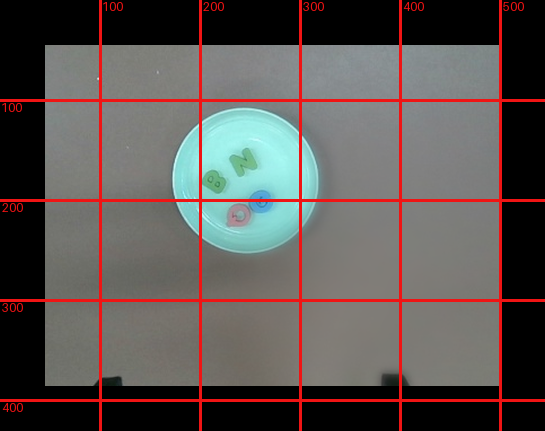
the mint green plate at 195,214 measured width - 19.9 cm
